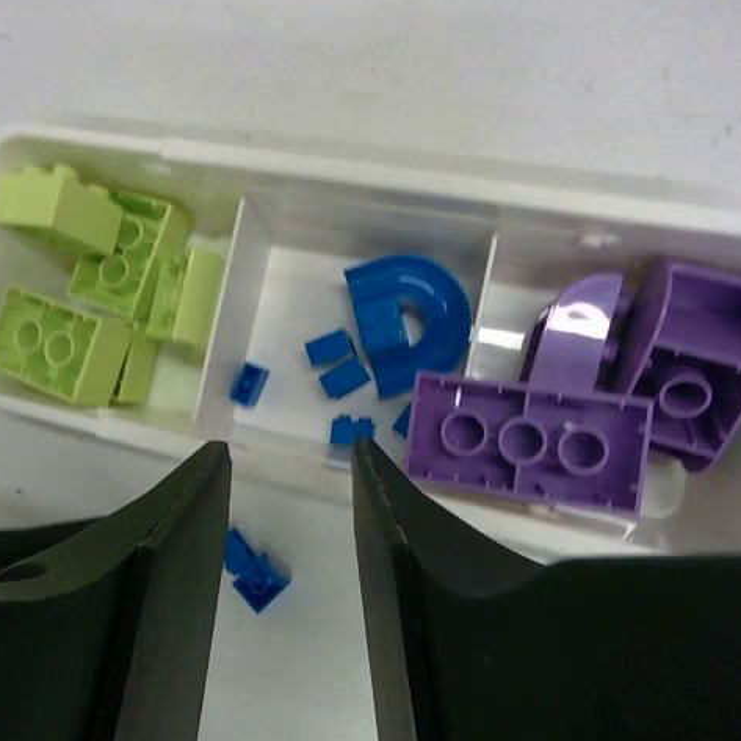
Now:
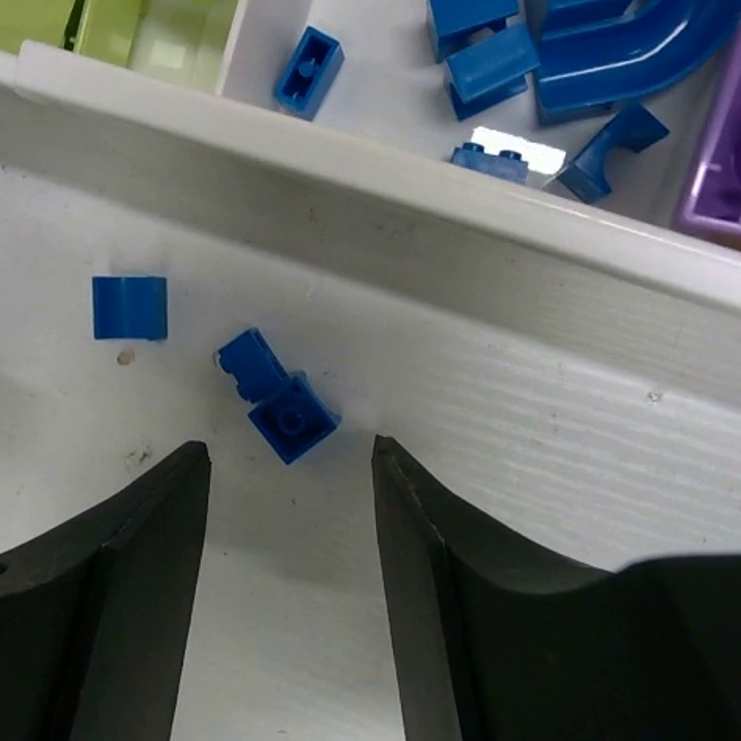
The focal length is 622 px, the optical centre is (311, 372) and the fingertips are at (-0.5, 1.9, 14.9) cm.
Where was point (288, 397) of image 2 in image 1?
[255, 570]
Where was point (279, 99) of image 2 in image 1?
[234, 400]
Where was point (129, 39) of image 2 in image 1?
[149, 372]
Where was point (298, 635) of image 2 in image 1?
[278, 740]
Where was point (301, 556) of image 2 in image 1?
[275, 680]
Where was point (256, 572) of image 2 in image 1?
[246, 694]
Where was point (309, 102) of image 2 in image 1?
[250, 401]
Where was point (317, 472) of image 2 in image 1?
[278, 620]
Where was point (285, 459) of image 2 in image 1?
[256, 611]
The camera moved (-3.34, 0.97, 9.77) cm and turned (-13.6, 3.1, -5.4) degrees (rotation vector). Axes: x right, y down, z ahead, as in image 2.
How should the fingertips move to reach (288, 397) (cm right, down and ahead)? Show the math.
In image 1: (255, 570)
Lens distortion: small
Corrected for the turn = (255, 570) rotated by (13.6, -3.1, 5.4) degrees = (213, 410)
Shift in x = 213 - 288 = -75 px
Pixels from centre = 213 - 311 = -98 px
Depth = (focal length * move right - pixels from centre * move ahead) / shift = (622 * (-3.34) - (-98) * 9.77) / (-75) = (-2077.48 - (-957.46)) / (-75) = -1120.02 / (-75) = 14.9 cm
Right of the camera = (x - centre x) * depth / focal length = (288 - 311) * 14.9 / 622 = -0.6 cm
Down from the camera = (y - centre y) * depth / focal length = (397 - 372) * 14.9 / 622 = 0.6 cm
Offset = (right, down, depth) - fingertips = (-0.6, 0.6, 14.9) - (-0.5, 1.9, 14.9) = (-0.1, -1.3, 0.0) cm
Between the fingers? maybe
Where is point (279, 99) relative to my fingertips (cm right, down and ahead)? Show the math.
In image 1: (234, 400)
Lens distortion: small
Corrected for the turn = (234, 400) rotated by (13.6, -3.1, 5.4) degrees = (202, 241)
Shift in y = 241 - 99 = 142 px
Pixels from centre = 241 - 372 = -131 px
Depth = (focal length * move down - pixels from centre * move ahead) / shift = (622 * 0.97 - (-131) * 9.77) / 142 = (603.34 - (-1279.87)) / 142 = 1883.21 / 142 = 13.3 cm
Right of the camera = (x - centre x) * depth / focal length = (279 - 311) * 13.3 / 622 = -0.7 cm
Down from the camera = (y - centre y) * depth / focal length = (99 - 372) * 13.3 / 622 = -5.8 cm
Offset = (right, down, depth) - fingertips = (-0.7, -5.8, 13.3) - (-0.5, 1.9, 14.9) = (-0.2, -7.7, -1.6) cm
Between the fingers? no
